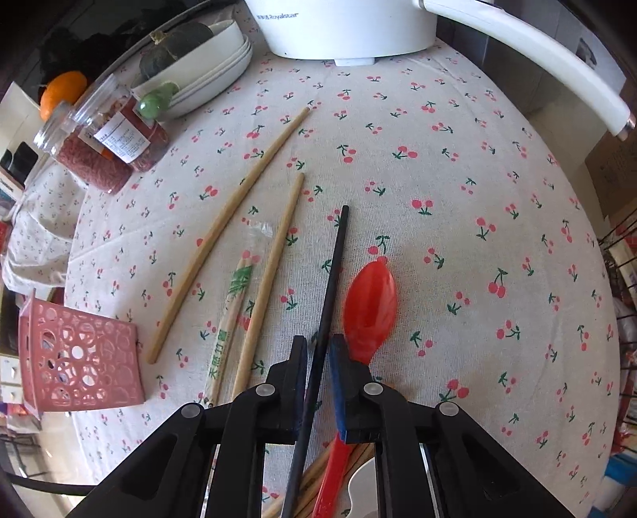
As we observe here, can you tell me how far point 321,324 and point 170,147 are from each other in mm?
243

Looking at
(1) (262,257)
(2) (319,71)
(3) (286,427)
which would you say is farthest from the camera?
(2) (319,71)

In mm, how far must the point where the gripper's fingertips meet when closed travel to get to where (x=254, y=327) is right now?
40

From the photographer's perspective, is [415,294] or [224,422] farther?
[415,294]

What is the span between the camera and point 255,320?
0.135 metres

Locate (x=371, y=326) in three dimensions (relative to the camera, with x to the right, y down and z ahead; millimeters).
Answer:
(25, 23, 118)

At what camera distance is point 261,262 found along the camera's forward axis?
0.146 m

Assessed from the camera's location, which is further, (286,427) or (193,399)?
(193,399)

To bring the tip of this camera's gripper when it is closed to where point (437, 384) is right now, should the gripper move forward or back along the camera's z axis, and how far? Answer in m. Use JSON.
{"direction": "back", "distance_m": 0.020}

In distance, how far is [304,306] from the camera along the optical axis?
0.135m

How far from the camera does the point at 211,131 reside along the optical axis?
191 millimetres

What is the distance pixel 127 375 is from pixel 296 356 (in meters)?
0.146

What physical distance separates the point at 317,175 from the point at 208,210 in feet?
0.277

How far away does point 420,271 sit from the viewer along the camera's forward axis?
0.415ft

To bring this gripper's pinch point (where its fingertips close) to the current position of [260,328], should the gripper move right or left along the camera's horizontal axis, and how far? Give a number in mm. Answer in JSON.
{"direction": "left", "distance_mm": 35}

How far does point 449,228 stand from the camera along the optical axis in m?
0.129

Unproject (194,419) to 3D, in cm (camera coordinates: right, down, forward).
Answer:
(-4.0, 4.3, 6.1)

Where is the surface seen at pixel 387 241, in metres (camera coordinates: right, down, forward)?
(0.038, -0.022, 0.135)

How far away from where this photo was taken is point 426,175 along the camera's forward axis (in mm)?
140

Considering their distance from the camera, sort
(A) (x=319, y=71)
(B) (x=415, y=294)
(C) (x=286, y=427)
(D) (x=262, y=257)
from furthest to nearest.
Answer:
(A) (x=319, y=71) > (D) (x=262, y=257) > (B) (x=415, y=294) > (C) (x=286, y=427)

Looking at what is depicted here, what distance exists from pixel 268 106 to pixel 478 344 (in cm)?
24.9

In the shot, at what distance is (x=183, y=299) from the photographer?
15.2 centimetres

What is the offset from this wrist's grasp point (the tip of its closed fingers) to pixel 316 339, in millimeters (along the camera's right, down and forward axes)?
(-3, -5, 0)

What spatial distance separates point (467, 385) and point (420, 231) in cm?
9.1

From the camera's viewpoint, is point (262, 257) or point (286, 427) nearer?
point (286, 427)

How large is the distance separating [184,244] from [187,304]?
1.83 inches

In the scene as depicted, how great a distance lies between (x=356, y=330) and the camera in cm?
11.9
